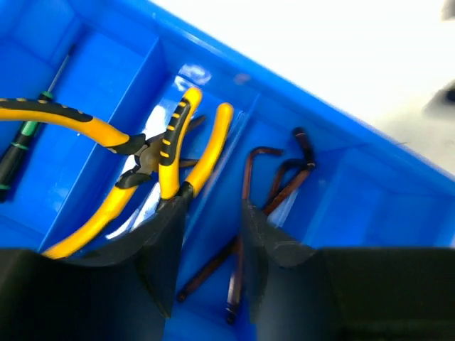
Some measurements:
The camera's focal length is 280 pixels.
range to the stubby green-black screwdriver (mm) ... 224
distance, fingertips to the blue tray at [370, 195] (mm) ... 195
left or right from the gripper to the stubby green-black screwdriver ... left
